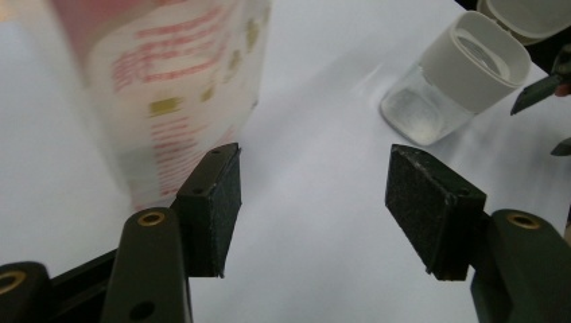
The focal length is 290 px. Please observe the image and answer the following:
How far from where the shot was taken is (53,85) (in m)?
0.22

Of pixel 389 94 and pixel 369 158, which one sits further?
pixel 389 94

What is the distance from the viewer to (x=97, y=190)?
7.75 inches

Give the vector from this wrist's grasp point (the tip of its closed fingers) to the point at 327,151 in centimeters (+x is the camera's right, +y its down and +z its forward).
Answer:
(2.9, -1.1, 16.0)

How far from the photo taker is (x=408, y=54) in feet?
1.23

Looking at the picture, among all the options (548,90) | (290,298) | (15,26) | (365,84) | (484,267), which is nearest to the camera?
(484,267)

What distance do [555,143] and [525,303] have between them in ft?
1.53

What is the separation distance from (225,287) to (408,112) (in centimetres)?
22.6

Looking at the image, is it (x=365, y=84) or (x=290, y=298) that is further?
(x=365, y=84)

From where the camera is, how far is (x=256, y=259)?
209 millimetres

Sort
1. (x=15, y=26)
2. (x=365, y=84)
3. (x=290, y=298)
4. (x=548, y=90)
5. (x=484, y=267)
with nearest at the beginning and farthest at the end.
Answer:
(x=484, y=267) < (x=290, y=298) < (x=15, y=26) < (x=548, y=90) < (x=365, y=84)

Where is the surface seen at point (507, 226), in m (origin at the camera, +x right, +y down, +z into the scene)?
(0.049, 0.014, 0.064)

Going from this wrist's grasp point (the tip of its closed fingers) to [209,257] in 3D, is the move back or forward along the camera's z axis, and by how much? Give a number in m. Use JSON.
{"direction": "back", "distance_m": 0.035}

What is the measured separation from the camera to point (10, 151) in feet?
0.63

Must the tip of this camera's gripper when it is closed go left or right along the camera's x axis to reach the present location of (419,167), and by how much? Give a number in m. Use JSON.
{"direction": "right", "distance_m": 0.030}

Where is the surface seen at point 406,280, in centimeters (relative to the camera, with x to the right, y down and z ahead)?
(9.9, 9.8, 23.9)

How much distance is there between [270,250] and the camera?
21.5 centimetres

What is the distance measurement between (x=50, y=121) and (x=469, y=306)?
1.181 feet

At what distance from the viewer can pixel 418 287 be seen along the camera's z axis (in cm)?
24.0

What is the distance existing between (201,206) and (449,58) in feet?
0.78

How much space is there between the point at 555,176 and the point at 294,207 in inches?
13.65

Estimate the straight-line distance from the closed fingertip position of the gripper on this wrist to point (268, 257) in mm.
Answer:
124

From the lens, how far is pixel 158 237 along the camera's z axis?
0.212 ft

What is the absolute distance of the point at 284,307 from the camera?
0.20 meters

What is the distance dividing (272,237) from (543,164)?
361 mm

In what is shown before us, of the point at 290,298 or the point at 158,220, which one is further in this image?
the point at 290,298

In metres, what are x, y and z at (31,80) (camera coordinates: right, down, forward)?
(-0.189, -0.061, 0.216)
